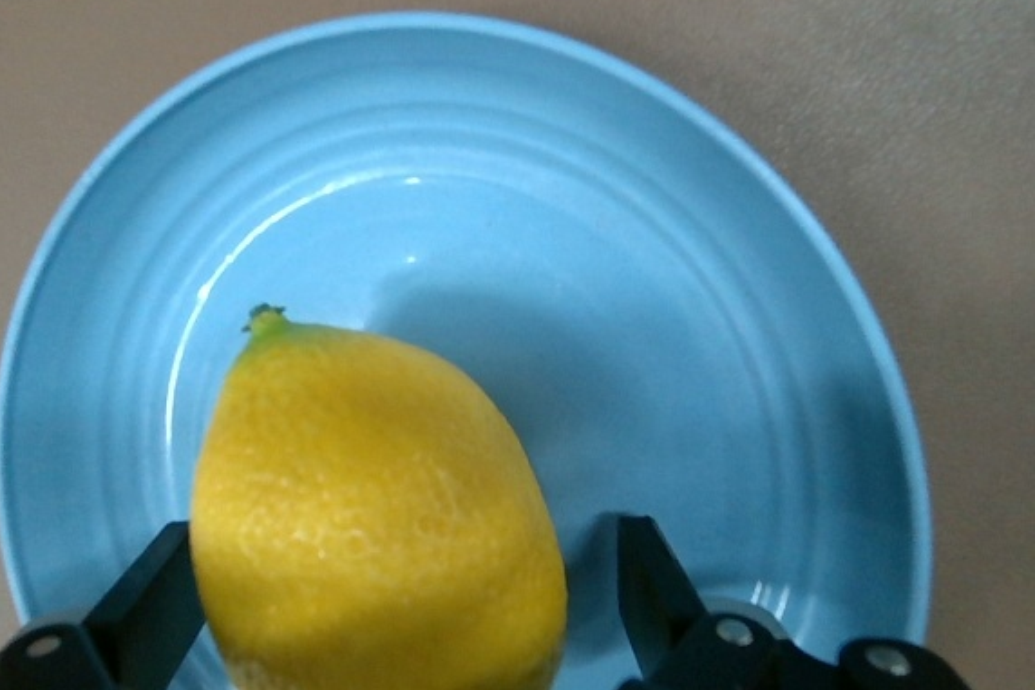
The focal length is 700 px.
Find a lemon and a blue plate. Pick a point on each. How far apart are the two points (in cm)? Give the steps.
Lemon: pixel (375, 524), depth ≈ 10.5 cm
Blue plate: pixel (637, 290), depth ≈ 14.2 cm
Offset across the image ≈ 5.9 cm
Depth offset = 14.2 - 10.5 = 3.7 cm
Total distance = √(offset across the image² + depth offset²) = √(5.9² + 3.7²) = 7.0 cm
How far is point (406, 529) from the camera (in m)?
0.10
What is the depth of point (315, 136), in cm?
15.0
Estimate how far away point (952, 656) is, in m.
0.14
